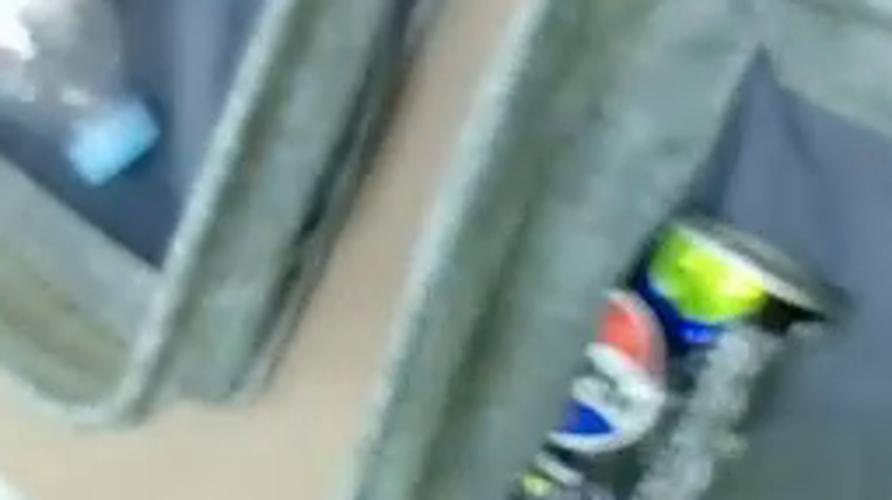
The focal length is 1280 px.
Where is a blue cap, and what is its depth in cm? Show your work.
Location: (113, 141)
Edges: (73, 167), (149, 116)
Span in pixels = √((149 - 73)² + (167 - 116)²) = 92 px
Physical span ≈ 3.2 cm
Distance from the camera = focal length × physical span / span in pixels = 1280 × 3.2 / 92 = 44.5 cm
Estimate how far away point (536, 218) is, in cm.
36.9
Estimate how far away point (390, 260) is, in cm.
42.3
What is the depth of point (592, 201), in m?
0.375
